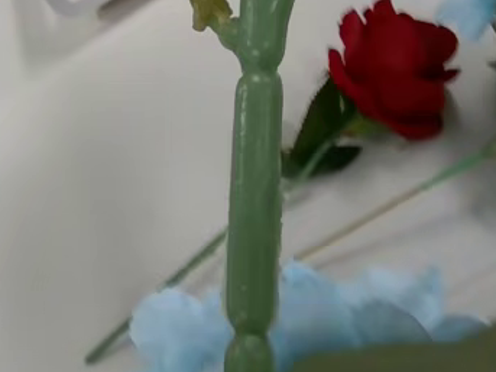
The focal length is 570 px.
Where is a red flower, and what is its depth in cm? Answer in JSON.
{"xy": [398, 73], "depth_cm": 33.2}
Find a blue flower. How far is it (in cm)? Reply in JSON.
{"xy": [181, 349], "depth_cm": 22.8}
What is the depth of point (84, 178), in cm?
47.9
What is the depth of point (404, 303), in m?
0.21
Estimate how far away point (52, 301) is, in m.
0.42
